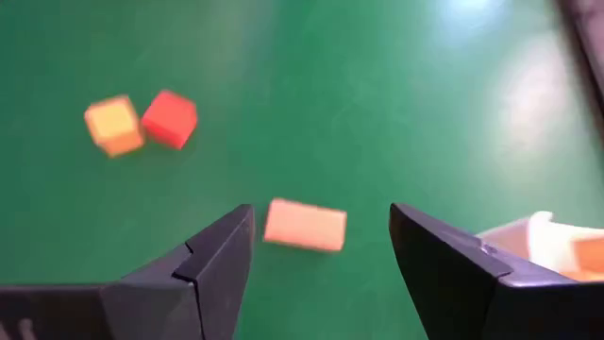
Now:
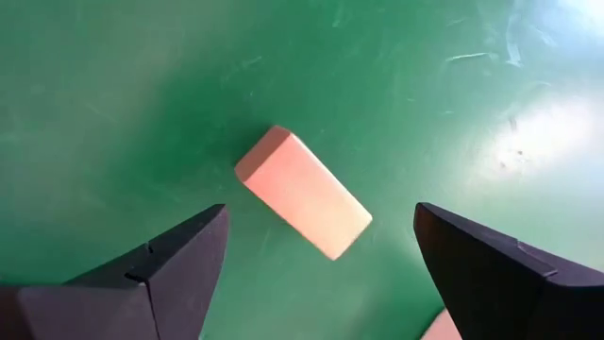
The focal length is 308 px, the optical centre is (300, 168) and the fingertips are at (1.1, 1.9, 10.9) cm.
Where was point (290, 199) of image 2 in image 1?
[292, 231]
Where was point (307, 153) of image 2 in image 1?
[288, 203]
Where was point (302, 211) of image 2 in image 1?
[301, 233]
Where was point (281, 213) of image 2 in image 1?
[290, 241]
